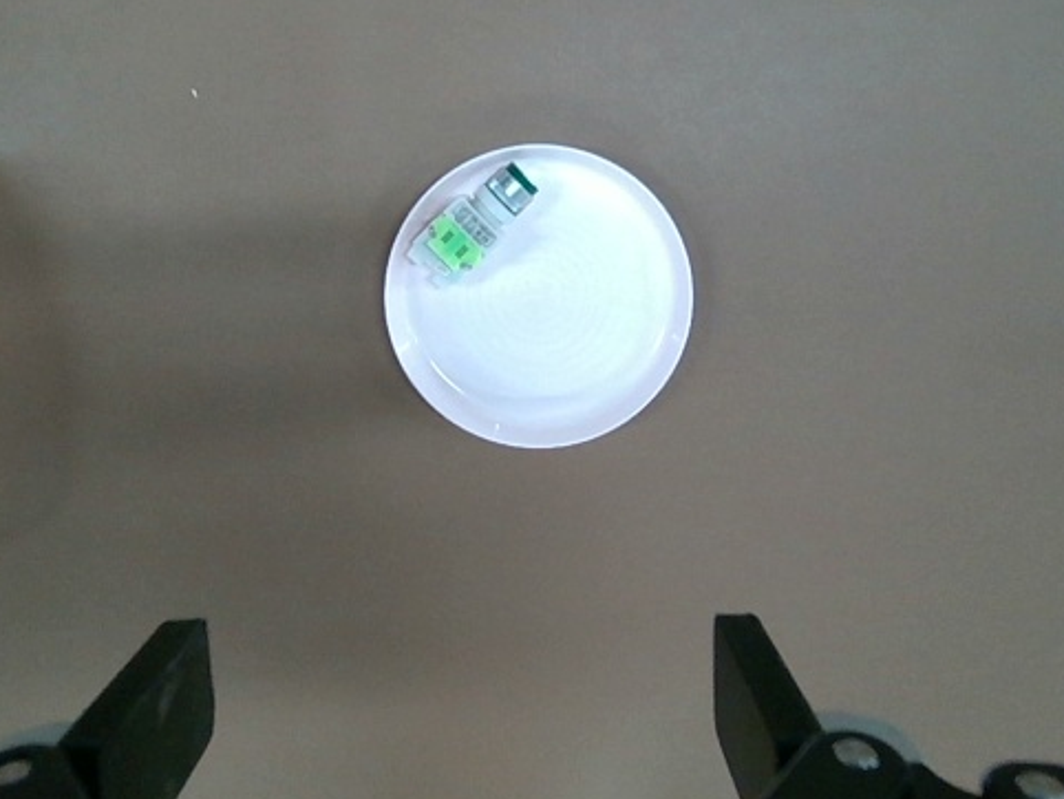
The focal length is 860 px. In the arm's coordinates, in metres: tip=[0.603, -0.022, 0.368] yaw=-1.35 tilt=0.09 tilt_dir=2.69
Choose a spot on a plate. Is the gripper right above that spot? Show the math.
Plate: pixel (550, 345)
Where the gripper would land: (529, 305)
Offset right in the image: about 0.013 m
Offset up in the image: about -0.025 m
Image right, in the arm's axes = (cos(yaw), sin(yaw)) = (cos(-1.35), sin(-1.35)) = (0.219, -0.976)
Image up, in the arm's axes = (-sin(yaw), cos(yaw)) = (0.976, 0.219)
Move = offset right * image right + offset up * image up = 0.013 * (0.219, -0.976) + (-0.025) * (0.976, 0.219) = (-0.022, -0.018) m
Goal = tip + move = (0.603, -0.022) + (-0.022, -0.018) = (0.581, -0.040) m
Length of the move = sqrt((-0.022)^2 + (-0.018)^2) = 0.028 m
Lined up (within 0.02 m)? 0.028 >= 0.02, so no
